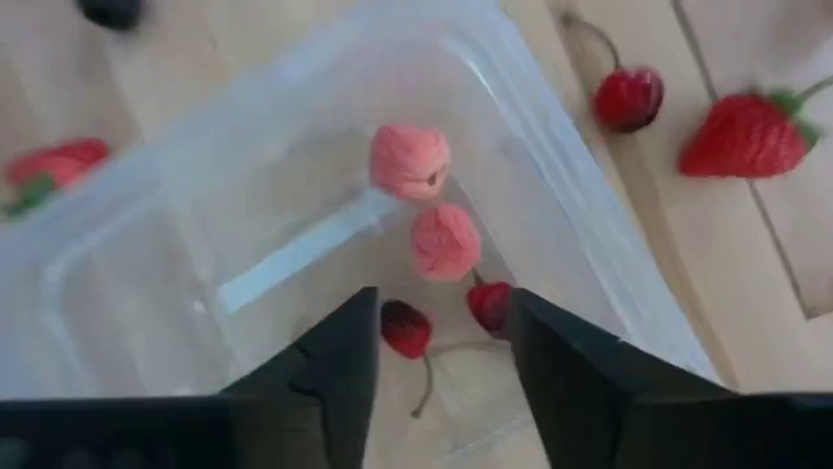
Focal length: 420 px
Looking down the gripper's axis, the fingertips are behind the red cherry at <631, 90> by 7 centimetres.
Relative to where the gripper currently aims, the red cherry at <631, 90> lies 7 centimetres right and 5 centimetres up.
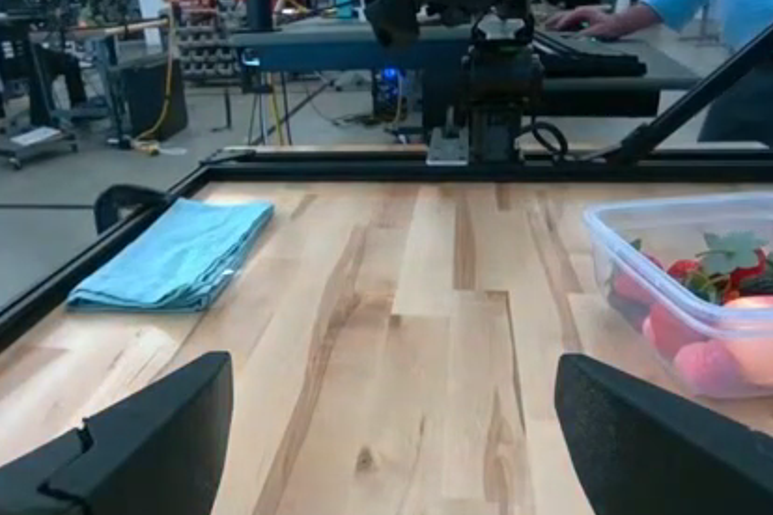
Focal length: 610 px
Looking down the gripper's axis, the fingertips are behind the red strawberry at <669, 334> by 25 centimetres.
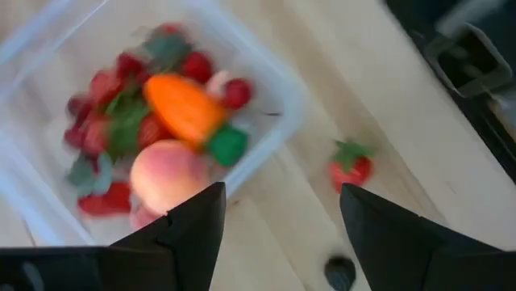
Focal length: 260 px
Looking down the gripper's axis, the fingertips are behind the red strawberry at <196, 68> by 12 centimetres.
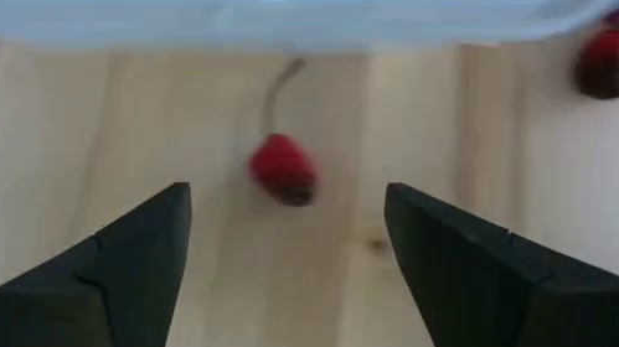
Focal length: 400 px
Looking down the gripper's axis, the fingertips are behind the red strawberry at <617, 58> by 3 centimetres.
